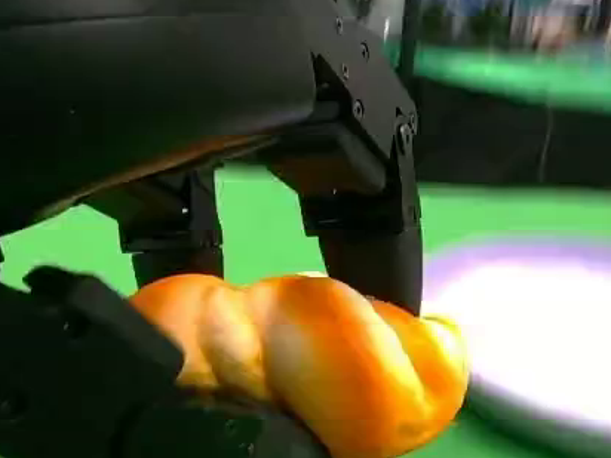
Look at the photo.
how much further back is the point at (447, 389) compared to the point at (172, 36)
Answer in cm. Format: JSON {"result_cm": 6.1}
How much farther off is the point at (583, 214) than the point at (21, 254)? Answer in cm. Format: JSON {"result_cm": 9.0}
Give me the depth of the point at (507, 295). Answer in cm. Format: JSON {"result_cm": 29.9}
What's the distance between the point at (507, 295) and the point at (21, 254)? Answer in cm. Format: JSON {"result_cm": 29.6}
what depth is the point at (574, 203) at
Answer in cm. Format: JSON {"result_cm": 49.7}
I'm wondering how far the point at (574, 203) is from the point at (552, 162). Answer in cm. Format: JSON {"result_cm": 49.3}
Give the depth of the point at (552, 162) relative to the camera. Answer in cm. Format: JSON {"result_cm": 95.1}
